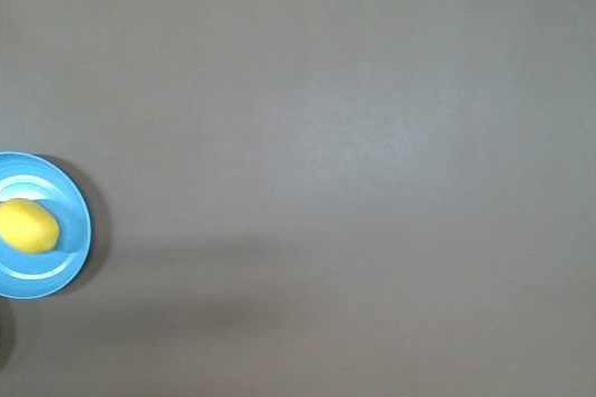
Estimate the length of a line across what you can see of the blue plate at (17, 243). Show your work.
Real size ≈ 19.4 cm
Edge pixels: (17, 152), (17, 297)
Apparent size = 297 − 152 = 145 px
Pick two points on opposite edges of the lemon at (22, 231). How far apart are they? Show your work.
Real size ≈ 6.2 cm
Edge pixels: (14, 248), (37, 203)
Apparent size = √((37 − 14)² + (248 − 203)²) = 51 px
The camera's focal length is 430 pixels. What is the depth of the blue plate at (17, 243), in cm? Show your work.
Depth = focal length × real size / apparent size = 430 × 19.4 / 145 = 57.5 cm
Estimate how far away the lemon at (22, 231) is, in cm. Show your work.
Depth = focal length × real size / apparent size = 430 × 6.2 / 51 = 52.3 cm
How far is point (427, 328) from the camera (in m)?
0.610
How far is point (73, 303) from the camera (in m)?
0.609
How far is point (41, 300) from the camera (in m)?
0.608
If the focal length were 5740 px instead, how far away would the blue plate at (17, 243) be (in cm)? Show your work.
Depth = focal length × real size / apparent size = 5740 × 19.4 / 145 = 768.0 cm
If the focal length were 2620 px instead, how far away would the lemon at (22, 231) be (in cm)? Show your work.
Depth = focal length × real size / apparent size = 2620 × 6.2 / 51 = 318.5 cm
